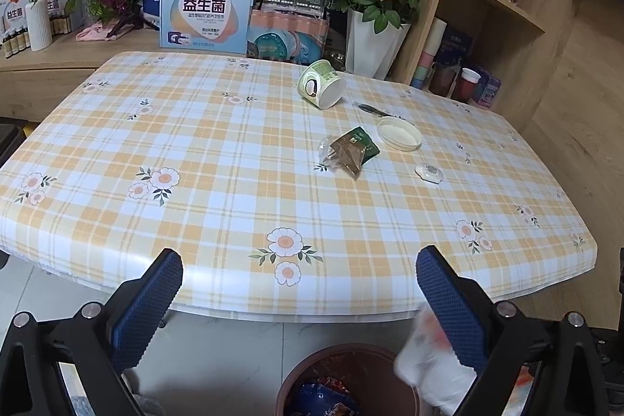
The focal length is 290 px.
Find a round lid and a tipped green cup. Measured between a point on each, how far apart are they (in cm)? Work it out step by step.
Round lid: pixel (399, 133), depth ≈ 53.1 cm
Tipped green cup: pixel (321, 84), depth ≈ 49.5 cm
Gap across the image ≈ 17.4 cm
Depth gap = 53.1 - 49.5 = 3.6 cm
Total distance = √(gap across the image² + depth gap²) = √(17.4² + 3.6²) = 17.8 cm
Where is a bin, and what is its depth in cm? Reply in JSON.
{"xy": [290, 386], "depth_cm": 36.0}
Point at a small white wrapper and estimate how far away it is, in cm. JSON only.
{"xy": [429, 172], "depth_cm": 43.8}
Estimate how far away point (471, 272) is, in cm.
31.2
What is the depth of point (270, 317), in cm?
26.6
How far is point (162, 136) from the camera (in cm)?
40.4
